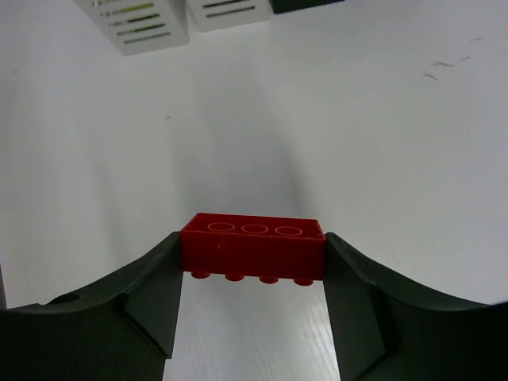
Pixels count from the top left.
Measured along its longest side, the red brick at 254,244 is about 62 millimeters.
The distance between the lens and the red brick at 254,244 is 132 millimeters.
